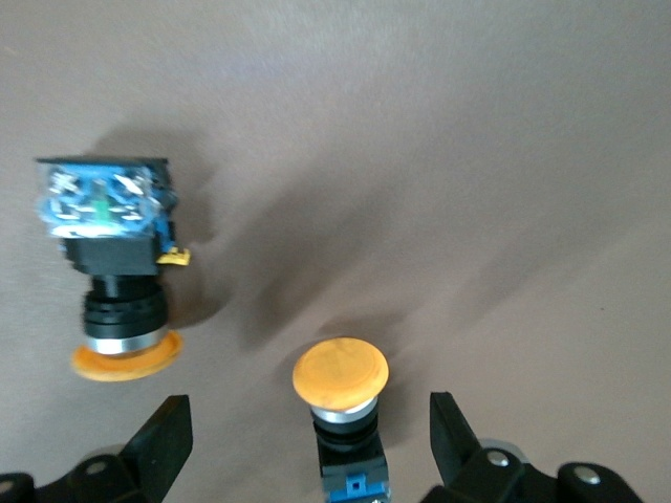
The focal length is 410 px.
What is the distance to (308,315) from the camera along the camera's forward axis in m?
0.18

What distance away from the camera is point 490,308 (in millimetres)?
193

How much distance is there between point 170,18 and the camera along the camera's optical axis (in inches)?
5.49

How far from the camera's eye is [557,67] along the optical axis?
160 millimetres

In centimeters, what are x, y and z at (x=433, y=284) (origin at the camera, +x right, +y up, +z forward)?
(4.4, -1.4, 18.5)

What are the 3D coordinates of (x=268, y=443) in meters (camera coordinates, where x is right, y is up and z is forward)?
(-0.035, -0.097, 0.205)

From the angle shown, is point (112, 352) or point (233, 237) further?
point (233, 237)

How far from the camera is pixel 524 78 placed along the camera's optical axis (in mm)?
160

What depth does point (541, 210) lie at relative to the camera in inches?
7.07

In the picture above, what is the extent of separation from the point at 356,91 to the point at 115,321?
0.397 ft

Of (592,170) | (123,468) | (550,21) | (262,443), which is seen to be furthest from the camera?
(262,443)

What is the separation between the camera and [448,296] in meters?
0.19

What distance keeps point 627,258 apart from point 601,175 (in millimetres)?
46

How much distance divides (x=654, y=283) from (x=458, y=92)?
0.463 feet

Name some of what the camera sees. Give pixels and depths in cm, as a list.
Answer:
- yellow button (341, 383): 15.7 cm

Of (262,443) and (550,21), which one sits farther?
(262,443)

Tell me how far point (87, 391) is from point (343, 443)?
0.389 feet

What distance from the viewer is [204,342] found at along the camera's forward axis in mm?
182
